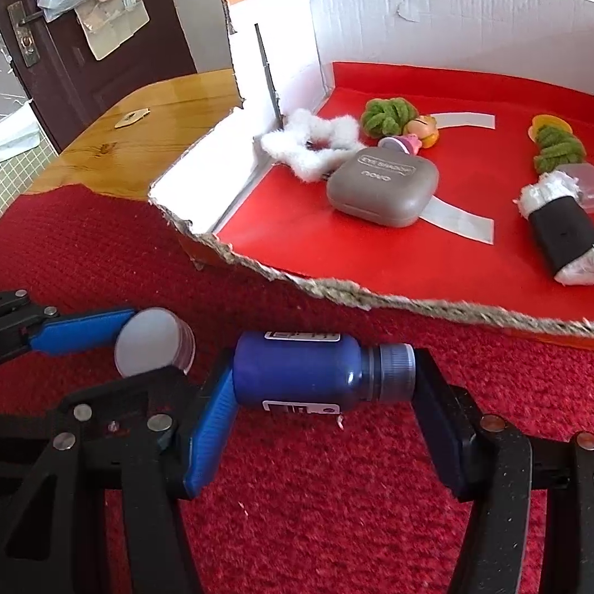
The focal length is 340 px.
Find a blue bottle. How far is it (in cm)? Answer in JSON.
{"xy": [281, 370], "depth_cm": 9.8}
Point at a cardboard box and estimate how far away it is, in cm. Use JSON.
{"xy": [550, 43], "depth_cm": 17.1}
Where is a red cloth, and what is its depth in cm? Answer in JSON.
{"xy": [324, 529], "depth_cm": 9.1}
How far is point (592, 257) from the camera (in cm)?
11.2
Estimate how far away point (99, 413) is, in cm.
8.7
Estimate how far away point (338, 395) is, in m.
0.096
